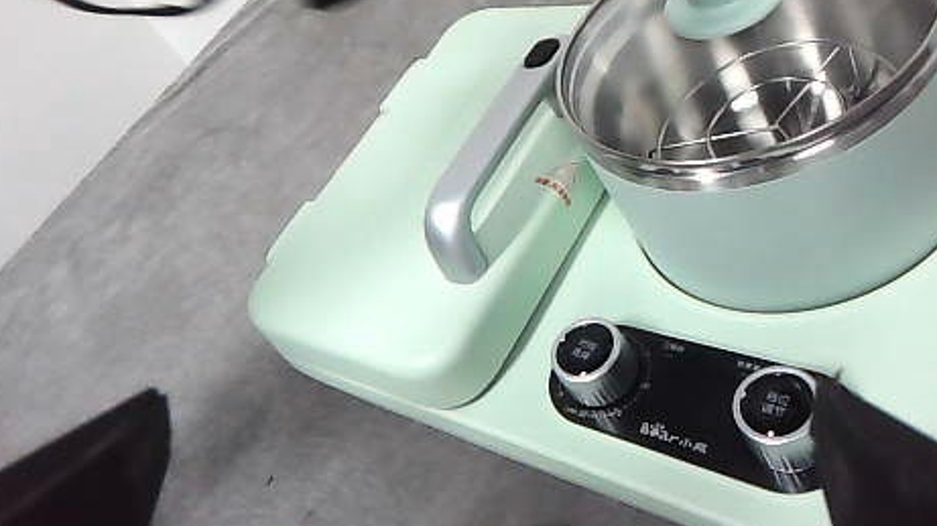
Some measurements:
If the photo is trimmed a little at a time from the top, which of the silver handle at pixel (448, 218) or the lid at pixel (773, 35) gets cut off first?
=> the lid
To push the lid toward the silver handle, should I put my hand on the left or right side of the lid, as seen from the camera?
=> right
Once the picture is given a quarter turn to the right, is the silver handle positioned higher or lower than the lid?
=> higher
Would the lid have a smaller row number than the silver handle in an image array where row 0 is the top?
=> yes
